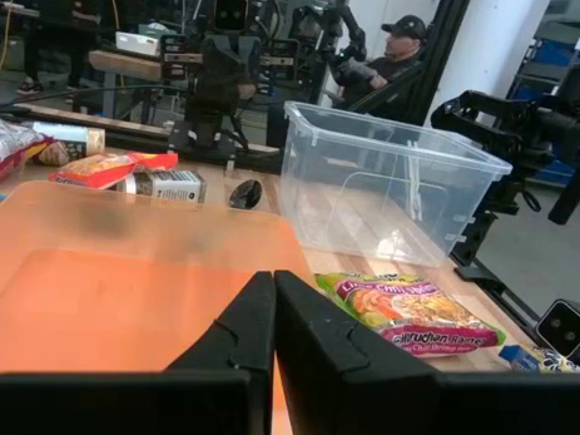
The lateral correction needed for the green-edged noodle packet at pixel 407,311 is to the right.
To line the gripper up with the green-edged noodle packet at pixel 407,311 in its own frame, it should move 13.2 cm right and 13.8 cm down.
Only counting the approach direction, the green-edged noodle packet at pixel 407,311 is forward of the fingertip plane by 20.2 cm.
